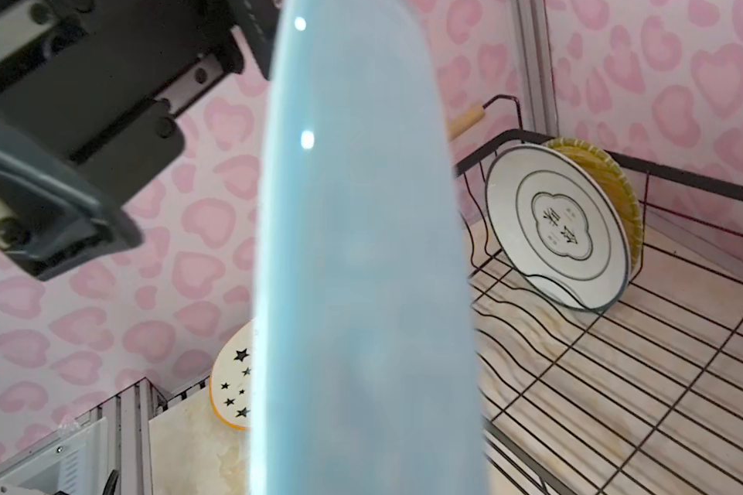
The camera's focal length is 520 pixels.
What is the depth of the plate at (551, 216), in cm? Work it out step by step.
True size ≈ 19.4 cm
Edge pixels: (511, 149), (605, 308)
Size in the image = √((605 - 511)² + (308 - 149)²) = 185 px
Distance = focal length · true size / size in the image = 520 · 19.4 / 185 = 54.5 cm
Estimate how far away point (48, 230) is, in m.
0.155
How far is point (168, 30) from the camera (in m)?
0.194
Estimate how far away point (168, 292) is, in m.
0.743
